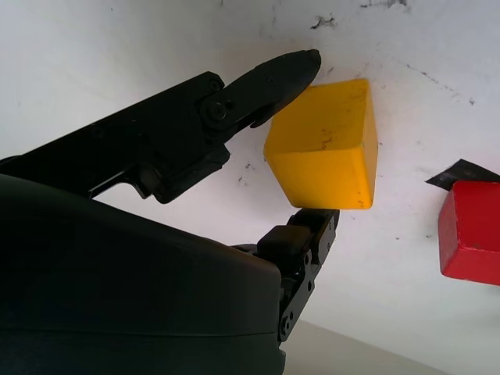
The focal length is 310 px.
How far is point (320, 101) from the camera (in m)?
0.150
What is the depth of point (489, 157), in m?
0.169
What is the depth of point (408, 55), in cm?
13.3
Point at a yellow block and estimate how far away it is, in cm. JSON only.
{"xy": [325, 144], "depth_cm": 13.4}
